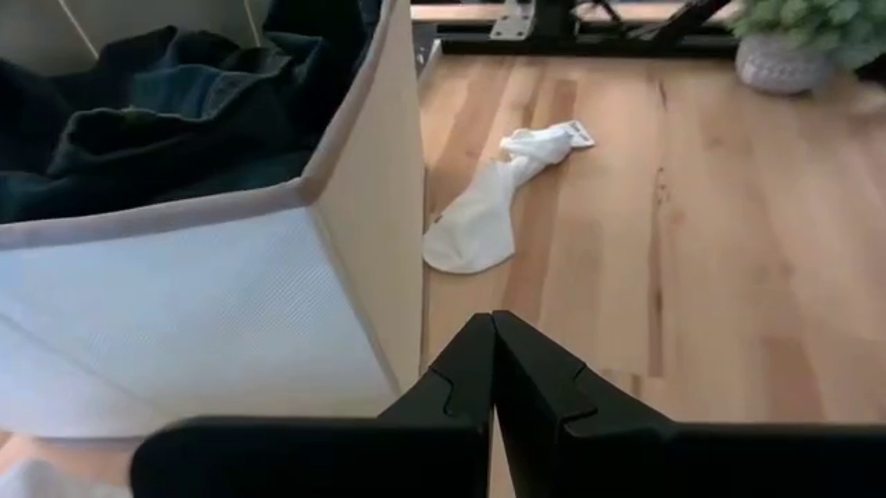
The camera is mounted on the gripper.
Are my fingertips within 10 cm of the white garment seen at (468, 237)? nope
